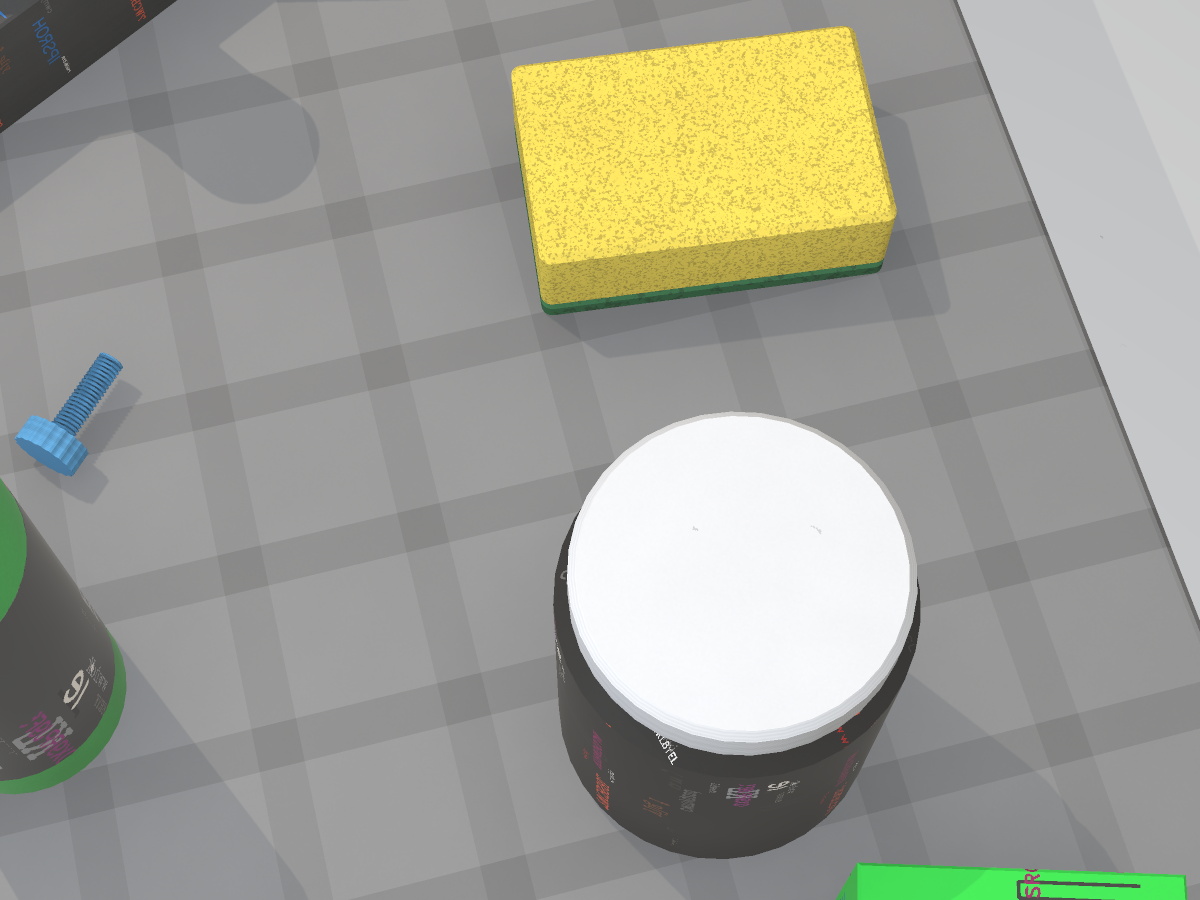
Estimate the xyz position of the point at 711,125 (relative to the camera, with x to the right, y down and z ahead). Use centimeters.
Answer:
(3.2, -9.4, 58.8)

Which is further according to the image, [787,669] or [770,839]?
[770,839]

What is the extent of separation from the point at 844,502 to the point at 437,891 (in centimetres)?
16.4

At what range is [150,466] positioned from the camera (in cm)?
58.4

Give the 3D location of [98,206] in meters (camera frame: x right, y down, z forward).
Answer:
(-0.152, -0.074, 0.617)

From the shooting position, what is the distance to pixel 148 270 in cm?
60.8

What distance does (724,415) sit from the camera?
46.7cm

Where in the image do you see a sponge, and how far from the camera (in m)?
[701, 169], 0.583 m

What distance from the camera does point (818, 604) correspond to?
448 millimetres

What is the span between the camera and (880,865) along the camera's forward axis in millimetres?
478

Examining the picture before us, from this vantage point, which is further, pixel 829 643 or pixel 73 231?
pixel 73 231

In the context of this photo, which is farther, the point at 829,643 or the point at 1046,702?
the point at 1046,702

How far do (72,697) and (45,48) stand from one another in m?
0.212

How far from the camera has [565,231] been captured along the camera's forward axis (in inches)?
22.62

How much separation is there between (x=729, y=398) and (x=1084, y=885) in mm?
182

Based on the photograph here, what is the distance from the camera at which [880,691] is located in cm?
45.8

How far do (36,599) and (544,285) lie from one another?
7.20 inches

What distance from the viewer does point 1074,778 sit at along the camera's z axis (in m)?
0.549

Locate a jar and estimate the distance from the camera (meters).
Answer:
(731, 631), 0.446 meters
